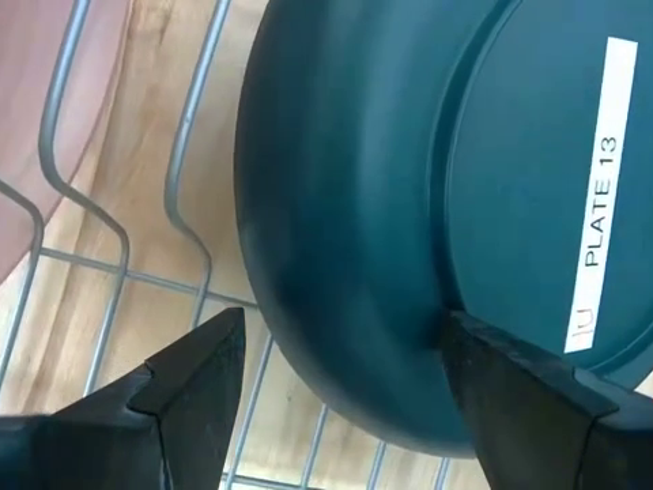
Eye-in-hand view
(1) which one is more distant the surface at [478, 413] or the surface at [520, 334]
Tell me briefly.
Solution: The surface at [520, 334] is more distant.
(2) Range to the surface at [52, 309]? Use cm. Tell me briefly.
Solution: It's roughly 15.1 cm from the lens.
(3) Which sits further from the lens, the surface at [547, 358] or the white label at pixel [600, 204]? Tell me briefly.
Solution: It's the white label at pixel [600, 204].
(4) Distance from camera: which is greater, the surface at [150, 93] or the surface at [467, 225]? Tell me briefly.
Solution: The surface at [150, 93] is further away.
